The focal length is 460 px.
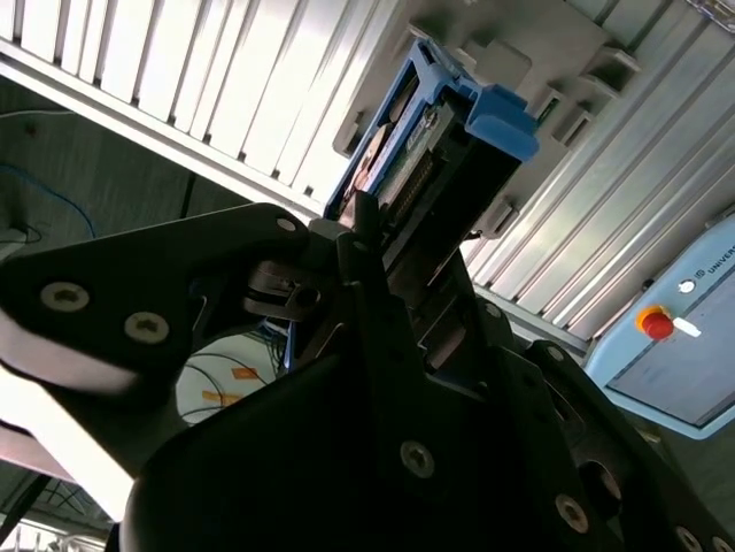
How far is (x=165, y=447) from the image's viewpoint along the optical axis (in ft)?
0.199

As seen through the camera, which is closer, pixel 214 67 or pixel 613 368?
pixel 214 67

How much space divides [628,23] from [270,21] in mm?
319

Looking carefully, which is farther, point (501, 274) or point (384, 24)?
point (501, 274)

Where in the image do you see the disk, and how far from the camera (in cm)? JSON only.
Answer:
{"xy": [459, 138], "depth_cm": 12.6}

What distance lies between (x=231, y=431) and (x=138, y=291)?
0.095 ft

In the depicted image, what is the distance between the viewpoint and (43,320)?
64 millimetres

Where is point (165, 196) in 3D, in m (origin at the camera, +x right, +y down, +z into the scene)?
(-0.626, -0.242, 1.416)

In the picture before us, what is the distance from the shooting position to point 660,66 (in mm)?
408

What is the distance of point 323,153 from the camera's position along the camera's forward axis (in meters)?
0.479

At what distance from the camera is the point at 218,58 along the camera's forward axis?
1.437 feet

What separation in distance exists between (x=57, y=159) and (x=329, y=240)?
63.46 inches

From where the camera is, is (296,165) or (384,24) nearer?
(384,24)

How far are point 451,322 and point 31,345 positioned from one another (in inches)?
3.77

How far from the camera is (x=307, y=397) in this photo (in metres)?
0.076

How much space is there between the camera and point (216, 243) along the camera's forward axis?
0.094 meters

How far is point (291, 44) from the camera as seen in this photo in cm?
42.6

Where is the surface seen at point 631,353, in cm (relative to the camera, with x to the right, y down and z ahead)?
(31.1, 9.4, 53.0)
